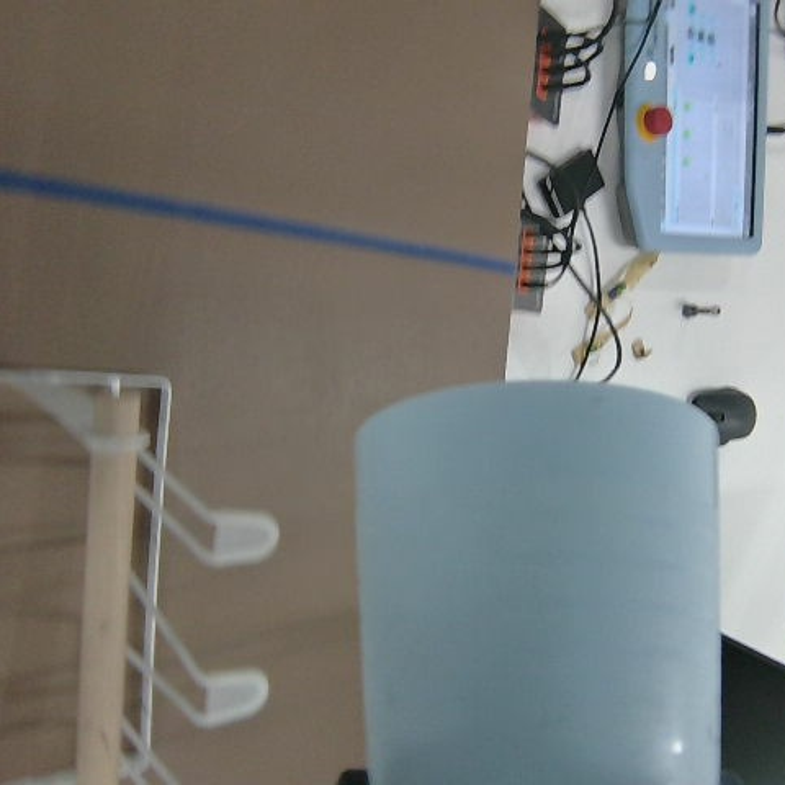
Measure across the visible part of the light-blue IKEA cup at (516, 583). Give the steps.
Actual span ~ 5.6 cm
Edges: (360, 583), (717, 583)
Span in pixels = 717 - 360 = 357 px
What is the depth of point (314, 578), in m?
0.490
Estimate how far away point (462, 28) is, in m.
0.507
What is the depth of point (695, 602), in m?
0.114
